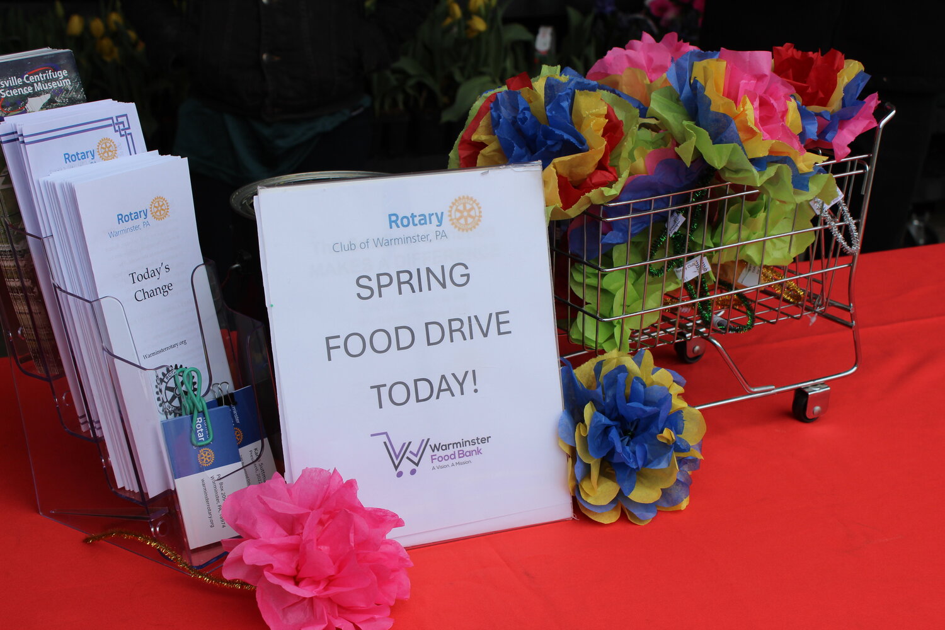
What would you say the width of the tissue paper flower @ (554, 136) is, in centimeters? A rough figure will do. roughly 13 cm
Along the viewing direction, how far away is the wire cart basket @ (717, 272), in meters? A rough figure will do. It's 0.90 m away.
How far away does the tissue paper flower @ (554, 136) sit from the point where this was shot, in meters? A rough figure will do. Maybe 0.86 m.
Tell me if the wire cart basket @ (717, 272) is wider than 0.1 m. yes
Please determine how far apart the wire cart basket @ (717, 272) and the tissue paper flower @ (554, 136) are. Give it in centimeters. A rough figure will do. They're about 18 cm apart.
